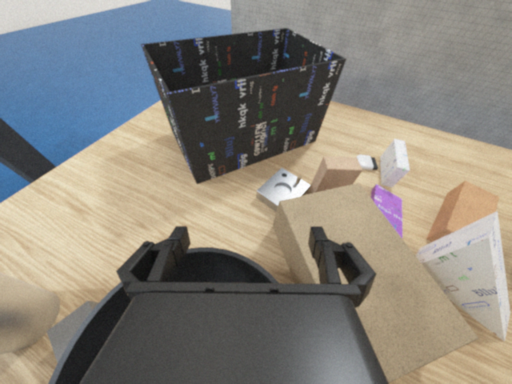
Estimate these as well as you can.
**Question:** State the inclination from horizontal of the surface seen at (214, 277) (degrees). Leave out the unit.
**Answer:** 54

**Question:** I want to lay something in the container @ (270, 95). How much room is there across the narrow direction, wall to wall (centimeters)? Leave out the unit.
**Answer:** 15.0

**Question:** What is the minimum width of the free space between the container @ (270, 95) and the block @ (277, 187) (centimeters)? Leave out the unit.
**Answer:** 4.6

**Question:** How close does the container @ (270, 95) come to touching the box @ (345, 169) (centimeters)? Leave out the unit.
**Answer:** 9.2

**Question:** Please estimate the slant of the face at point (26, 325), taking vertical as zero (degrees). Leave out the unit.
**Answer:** 6

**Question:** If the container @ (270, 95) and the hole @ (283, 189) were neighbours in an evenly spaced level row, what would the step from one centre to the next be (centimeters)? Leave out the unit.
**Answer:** 16.6

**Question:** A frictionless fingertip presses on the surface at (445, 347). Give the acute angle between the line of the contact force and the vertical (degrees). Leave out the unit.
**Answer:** 0

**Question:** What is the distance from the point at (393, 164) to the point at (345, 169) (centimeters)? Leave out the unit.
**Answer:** 12.9

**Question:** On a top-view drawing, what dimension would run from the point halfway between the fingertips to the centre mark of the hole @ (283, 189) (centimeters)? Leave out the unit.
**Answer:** 12.9

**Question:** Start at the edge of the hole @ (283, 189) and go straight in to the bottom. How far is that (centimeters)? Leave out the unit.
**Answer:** 0.5

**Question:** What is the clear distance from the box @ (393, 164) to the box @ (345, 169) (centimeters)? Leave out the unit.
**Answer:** 8.3

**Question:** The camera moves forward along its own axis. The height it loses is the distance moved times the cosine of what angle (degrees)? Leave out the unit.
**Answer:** 36

